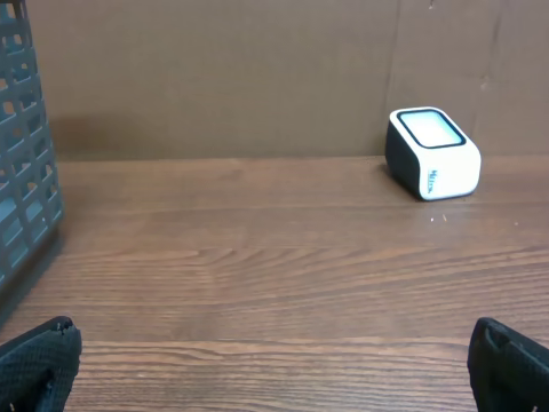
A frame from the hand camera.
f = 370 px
viewer distance to the spot at pixel x=86, y=385 - 26.6cm
depth of the spot at pixel x=534, y=274 - 36.1cm
front-most of the spot at pixel x=442, y=89, the spot at pixel x=460, y=262 - the spot at pixel x=460, y=262
the spot at pixel x=504, y=319 camera depth - 31.4cm
the spot at pixel x=402, y=179 distance from viewpoint - 52.1cm
the spot at pixel x=110, y=272 depth estimate - 37.4cm
